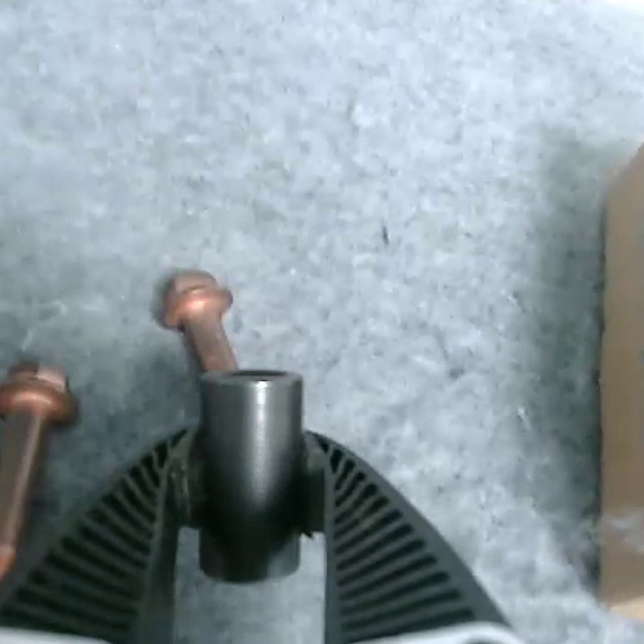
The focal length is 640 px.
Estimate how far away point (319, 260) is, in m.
0.203
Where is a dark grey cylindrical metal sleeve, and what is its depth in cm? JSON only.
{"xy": [249, 441], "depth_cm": 11.1}
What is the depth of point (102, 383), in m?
0.168
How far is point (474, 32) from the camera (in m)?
0.289
